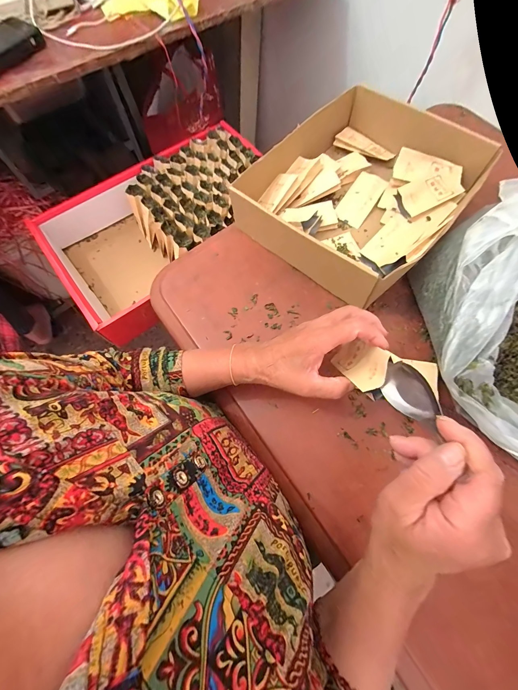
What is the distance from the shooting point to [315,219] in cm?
45.1

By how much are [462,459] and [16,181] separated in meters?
1.09

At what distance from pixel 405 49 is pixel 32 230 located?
1.14 metres

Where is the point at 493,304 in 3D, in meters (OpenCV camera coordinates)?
(0.249, -0.044, 0.302)

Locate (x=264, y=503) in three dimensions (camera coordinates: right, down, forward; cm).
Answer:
(0.5, 14.7, 26.2)

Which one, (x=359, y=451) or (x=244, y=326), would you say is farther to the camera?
(x=244, y=326)

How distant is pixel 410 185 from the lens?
0.45m

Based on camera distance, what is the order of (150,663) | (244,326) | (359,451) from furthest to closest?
(244,326)
(359,451)
(150,663)

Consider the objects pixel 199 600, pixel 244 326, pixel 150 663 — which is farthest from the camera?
pixel 244 326

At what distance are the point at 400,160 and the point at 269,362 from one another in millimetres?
413

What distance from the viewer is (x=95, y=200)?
2.125 ft

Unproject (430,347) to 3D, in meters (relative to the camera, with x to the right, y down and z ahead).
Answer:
(0.240, 0.004, 0.397)

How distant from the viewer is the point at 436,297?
0.37m

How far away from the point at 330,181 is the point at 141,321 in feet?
1.48

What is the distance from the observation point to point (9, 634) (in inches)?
4.47

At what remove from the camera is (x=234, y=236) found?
488 mm

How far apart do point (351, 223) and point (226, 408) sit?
36.4 centimetres

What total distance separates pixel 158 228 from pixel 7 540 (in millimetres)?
579

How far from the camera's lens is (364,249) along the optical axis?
42.4 centimetres

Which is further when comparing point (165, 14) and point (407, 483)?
point (165, 14)

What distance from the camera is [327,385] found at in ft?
0.97

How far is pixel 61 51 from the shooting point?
0.50 m

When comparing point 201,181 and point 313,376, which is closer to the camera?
point 313,376
